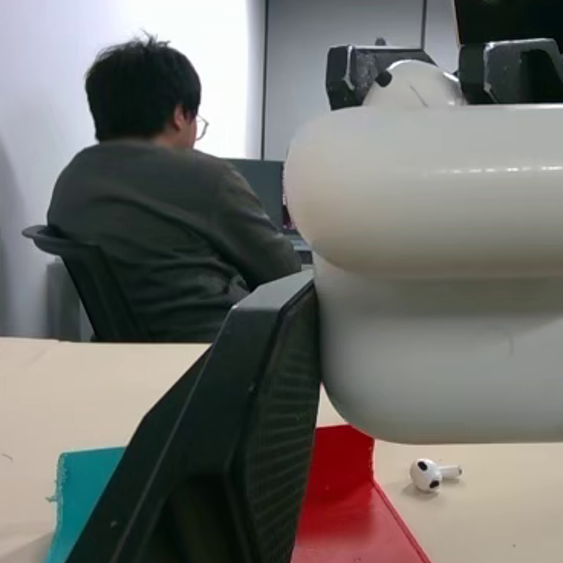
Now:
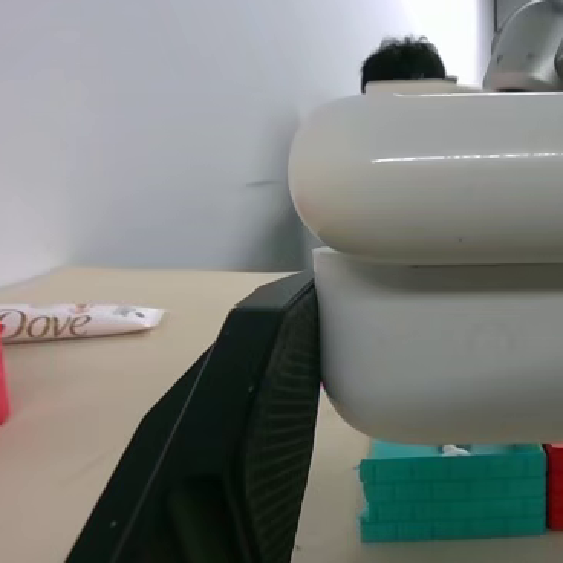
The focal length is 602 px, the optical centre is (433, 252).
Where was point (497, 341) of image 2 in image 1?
moved
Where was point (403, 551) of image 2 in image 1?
out of view
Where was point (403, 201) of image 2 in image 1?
moved
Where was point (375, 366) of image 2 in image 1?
moved
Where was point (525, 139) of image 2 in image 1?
moved
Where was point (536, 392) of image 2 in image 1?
moved
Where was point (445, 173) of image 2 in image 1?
moved
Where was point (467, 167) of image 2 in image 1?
moved
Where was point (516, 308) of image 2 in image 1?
moved
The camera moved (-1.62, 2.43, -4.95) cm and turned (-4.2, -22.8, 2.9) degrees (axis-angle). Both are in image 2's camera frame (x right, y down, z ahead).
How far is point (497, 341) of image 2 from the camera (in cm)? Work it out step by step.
In image 1: it moved, so can't triangulate
Estimated depth ≈ 8.2 cm
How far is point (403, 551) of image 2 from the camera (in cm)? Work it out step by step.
In image 1: out of view, so can't triangulate
Estimated depth ≈ 24.5 cm
